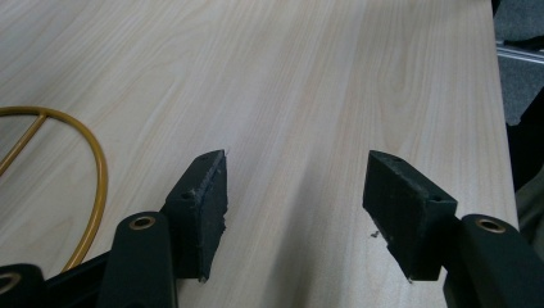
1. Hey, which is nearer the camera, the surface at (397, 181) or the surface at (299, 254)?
surface at (397, 181)
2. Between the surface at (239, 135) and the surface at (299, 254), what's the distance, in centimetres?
8.3
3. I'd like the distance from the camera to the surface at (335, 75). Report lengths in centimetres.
20.9
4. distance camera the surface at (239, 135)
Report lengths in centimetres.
18.3
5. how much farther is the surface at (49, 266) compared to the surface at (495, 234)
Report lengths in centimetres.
8.1
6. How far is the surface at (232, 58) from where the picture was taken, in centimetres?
21.9
